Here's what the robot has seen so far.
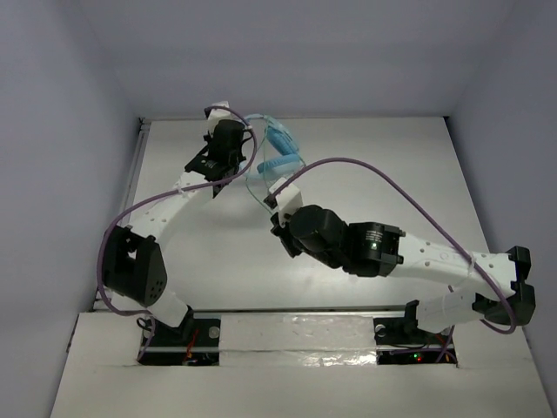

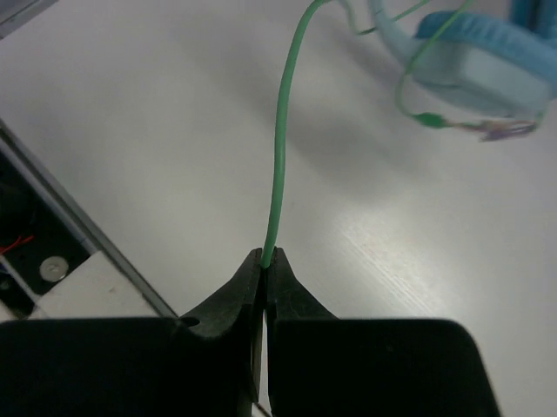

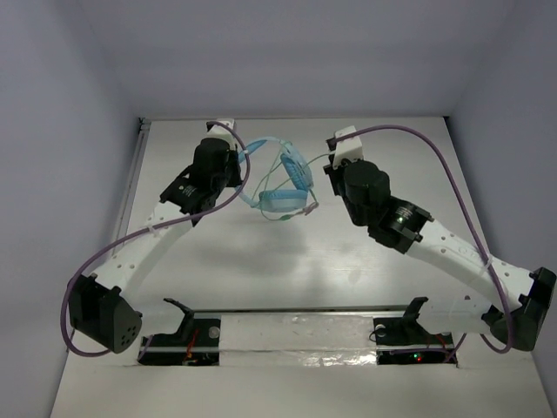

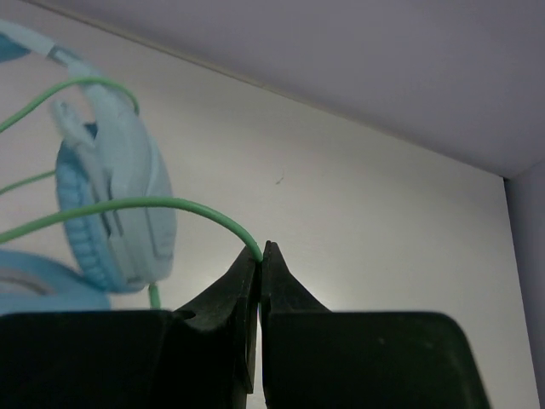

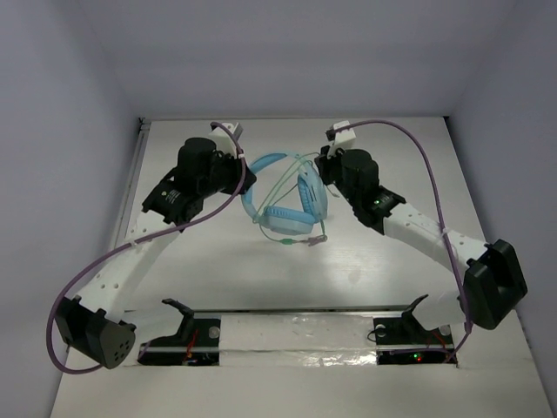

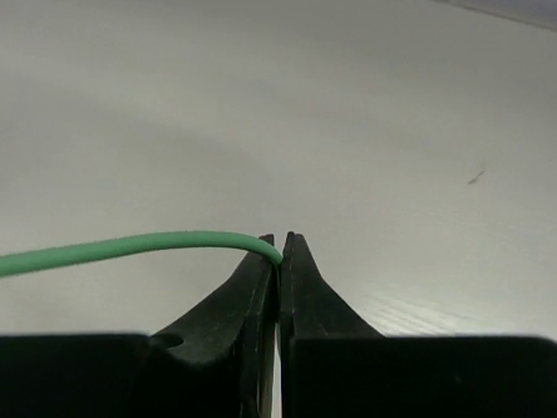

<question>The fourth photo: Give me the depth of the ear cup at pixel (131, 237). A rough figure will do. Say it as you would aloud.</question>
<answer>twenty centimetres</answer>
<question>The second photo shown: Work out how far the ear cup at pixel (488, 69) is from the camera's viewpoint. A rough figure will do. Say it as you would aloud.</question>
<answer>twenty-six centimetres</answer>
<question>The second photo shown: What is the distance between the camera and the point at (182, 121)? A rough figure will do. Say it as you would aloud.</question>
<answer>forty-four centimetres</answer>
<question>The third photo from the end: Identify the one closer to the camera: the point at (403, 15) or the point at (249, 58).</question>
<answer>the point at (403, 15)</answer>
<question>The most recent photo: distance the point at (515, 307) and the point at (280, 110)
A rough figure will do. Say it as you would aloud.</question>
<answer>twenty-five centimetres</answer>
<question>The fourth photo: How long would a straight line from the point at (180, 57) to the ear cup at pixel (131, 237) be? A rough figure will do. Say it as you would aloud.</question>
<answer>fifty-three centimetres</answer>
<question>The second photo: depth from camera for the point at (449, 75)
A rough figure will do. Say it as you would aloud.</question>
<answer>twenty-seven centimetres</answer>
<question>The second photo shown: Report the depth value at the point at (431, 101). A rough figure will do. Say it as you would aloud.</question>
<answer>forty-seven centimetres</answer>
